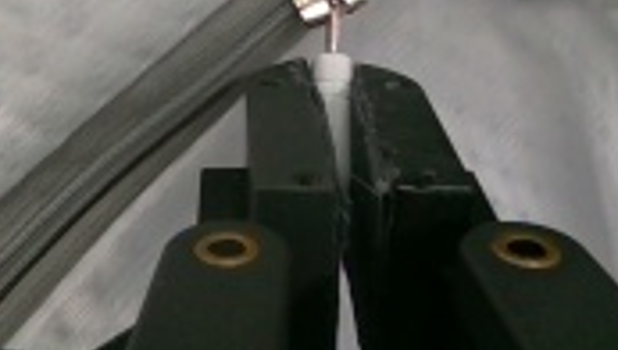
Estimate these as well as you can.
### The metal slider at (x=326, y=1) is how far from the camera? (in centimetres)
I'd say 12.9 centimetres.

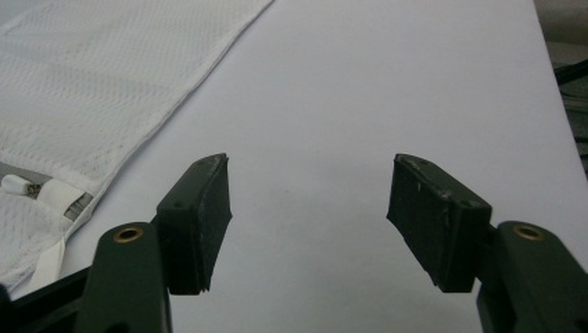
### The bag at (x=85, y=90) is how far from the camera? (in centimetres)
I'd say 25.5 centimetres.

